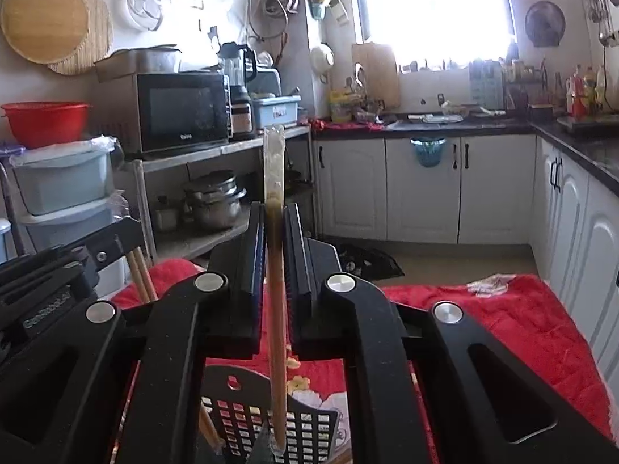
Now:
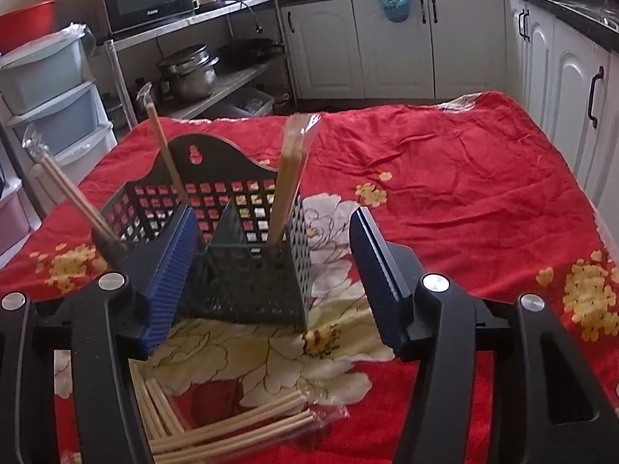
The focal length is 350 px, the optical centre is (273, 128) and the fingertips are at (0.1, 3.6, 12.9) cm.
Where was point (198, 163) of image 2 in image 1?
[235, 389]
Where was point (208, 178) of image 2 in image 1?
[243, 402]
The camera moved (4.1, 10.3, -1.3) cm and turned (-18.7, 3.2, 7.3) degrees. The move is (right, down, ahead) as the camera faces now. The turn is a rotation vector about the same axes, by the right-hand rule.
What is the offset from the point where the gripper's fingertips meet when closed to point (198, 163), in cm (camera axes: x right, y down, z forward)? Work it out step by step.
Match in image 1: (235, 389)
Lens distortion: too large to triangulate
Depth ≈ 29.7 cm
Right of the camera = (x - centre x) * depth / focal length = (198 - 273) * 29.7 / 350 = -6.4 cm
Down from the camera = (y - centre y) * depth / focal length = (163 - 128) * 29.7 / 350 = 3.0 cm
Offset = (right, down, depth) - fingertips = (-6.4, 3.0, 29.7) - (0.1, 3.6, 12.9) = (-6.5, -0.6, 16.8) cm
Between the fingers? no
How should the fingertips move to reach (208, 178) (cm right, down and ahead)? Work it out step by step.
Match in image 1: (243, 402)
Lens distortion: too large to triangulate
Depth ≈ 29.8 cm
Right of the camera = (x - centre x) * depth / focal length = (208 - 273) * 29.8 / 350 = -5.5 cm
Down from the camera = (y - centre y) * depth / focal length = (178 - 128) * 29.8 / 350 = 4.3 cm
Offset = (right, down, depth) - fingertips = (-5.5, 4.3, 29.8) - (0.1, 3.6, 12.9) = (-5.6, 0.7, 16.9) cm
Between the fingers? no
